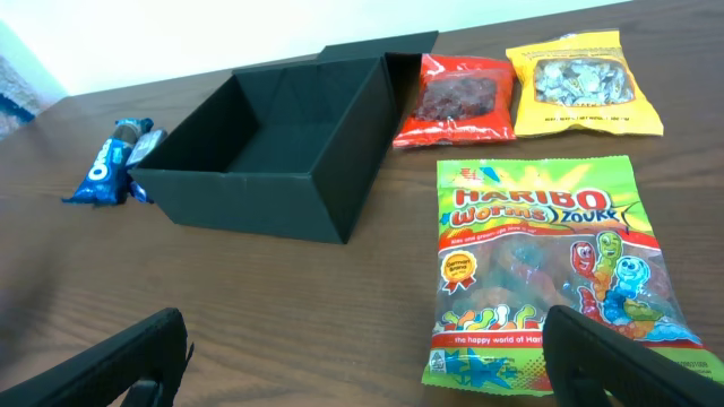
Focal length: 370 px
Would you mind estimating how wide the box at [212, 180] is?
A: 412 millimetres
B: 206 millimetres
B: 206 millimetres
I need the actual distance from the dark blue packet at [104, 185] to the box at [212, 180], not the on-screen one.
A: 252 millimetres
B: 500 millimetres
C: 990 millimetres
A: 252 millimetres
Pick the farther one: the dark blue packet at [104, 185] or the box at [212, 180].
A: the dark blue packet
B: the box
A: the dark blue packet
